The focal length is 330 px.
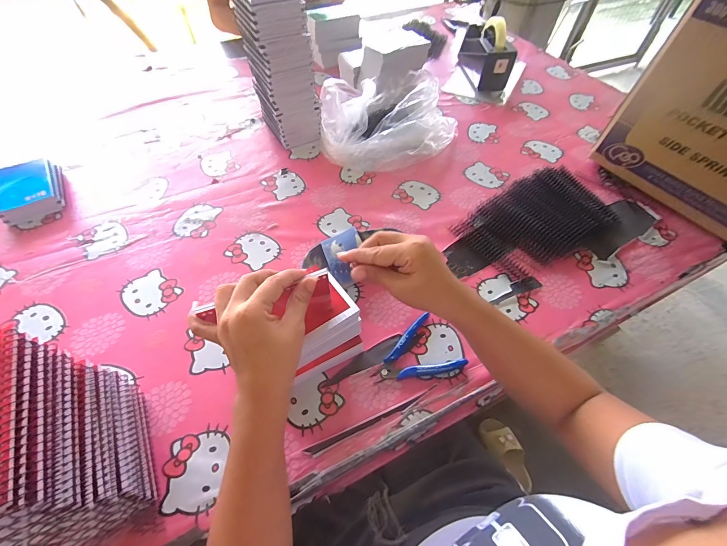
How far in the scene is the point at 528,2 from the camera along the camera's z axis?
1778 millimetres

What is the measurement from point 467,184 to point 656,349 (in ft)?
4.446

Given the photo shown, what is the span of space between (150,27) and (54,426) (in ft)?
5.517

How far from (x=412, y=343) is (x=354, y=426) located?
0.428 feet

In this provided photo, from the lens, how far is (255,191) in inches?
24.94

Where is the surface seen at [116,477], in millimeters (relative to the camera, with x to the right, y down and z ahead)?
(-224, 186, 299)

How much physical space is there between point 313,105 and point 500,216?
1.401ft

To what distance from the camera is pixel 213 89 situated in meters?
0.854

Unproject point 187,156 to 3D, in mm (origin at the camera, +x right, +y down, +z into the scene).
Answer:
(-367, -242, 687)

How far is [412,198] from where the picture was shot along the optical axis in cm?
62.9

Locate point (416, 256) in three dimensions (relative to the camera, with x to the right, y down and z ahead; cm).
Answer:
(5.0, -1.6, 31.2)

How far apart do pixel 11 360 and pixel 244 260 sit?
31.6 cm

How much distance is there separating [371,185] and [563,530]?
566 millimetres

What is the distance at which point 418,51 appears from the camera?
0.754 meters

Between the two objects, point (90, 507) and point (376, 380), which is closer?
point (90, 507)

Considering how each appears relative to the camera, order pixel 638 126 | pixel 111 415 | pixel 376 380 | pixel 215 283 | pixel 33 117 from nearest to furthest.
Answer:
pixel 111 415 < pixel 376 380 < pixel 215 283 < pixel 638 126 < pixel 33 117

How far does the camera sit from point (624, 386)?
1240mm

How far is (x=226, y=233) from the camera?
572 mm

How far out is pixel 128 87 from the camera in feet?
2.883

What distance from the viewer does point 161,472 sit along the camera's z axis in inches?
14.40

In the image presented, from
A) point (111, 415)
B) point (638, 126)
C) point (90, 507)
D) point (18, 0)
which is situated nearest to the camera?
point (90, 507)

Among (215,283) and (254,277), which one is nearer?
(254,277)

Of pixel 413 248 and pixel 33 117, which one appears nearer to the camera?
pixel 413 248
